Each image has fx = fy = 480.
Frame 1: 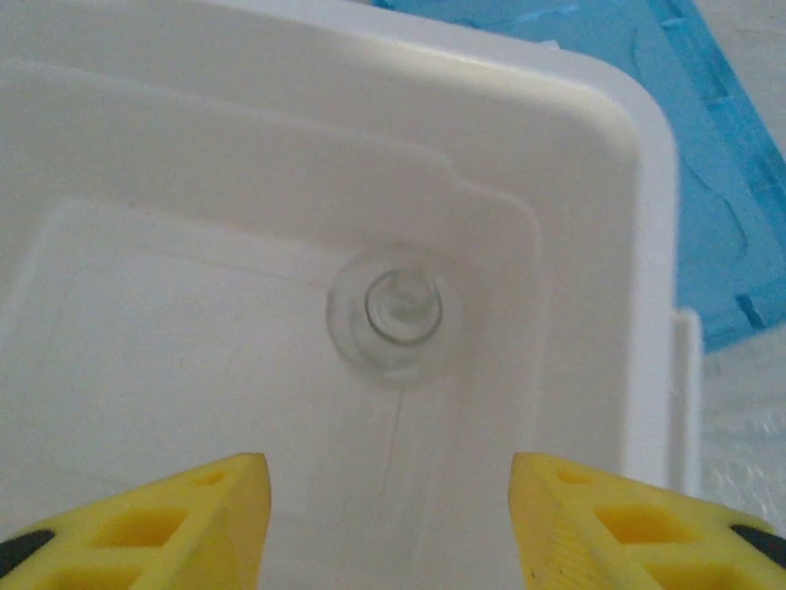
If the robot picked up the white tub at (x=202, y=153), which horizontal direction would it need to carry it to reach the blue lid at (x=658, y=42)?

right

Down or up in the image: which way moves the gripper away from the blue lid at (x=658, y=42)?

down

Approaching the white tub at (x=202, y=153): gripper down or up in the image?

up

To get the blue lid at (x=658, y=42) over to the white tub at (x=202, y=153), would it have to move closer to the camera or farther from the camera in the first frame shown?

closer

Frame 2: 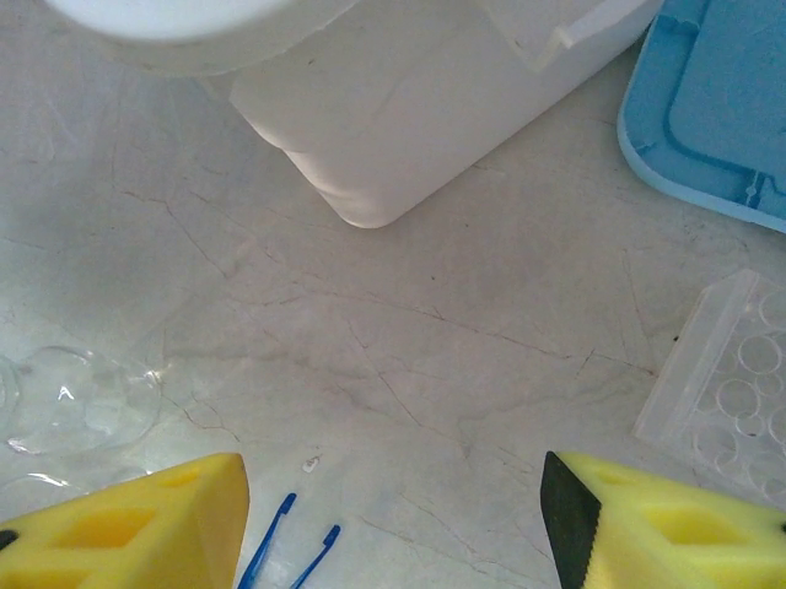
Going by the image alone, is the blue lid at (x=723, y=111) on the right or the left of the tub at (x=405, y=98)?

right

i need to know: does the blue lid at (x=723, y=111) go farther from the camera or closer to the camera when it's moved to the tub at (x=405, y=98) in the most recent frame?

closer

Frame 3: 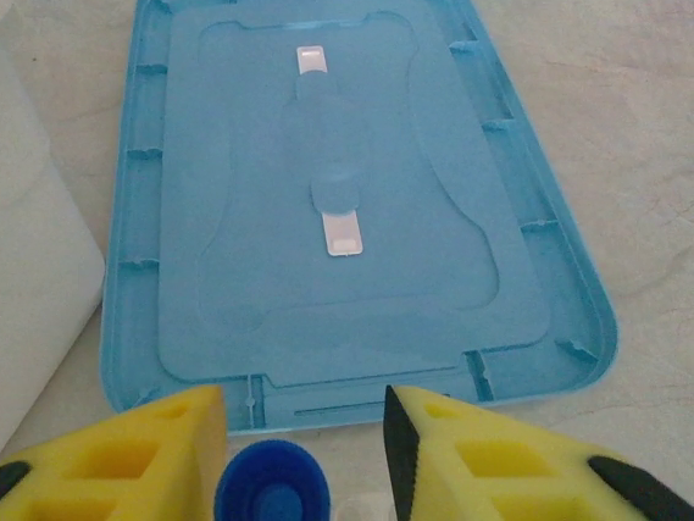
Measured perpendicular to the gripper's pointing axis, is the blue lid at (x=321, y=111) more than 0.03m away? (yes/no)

No.

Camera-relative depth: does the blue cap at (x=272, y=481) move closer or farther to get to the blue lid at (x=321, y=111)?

farther

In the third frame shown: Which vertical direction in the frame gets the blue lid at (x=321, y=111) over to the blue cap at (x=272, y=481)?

down

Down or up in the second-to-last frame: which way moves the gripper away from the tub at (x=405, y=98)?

down

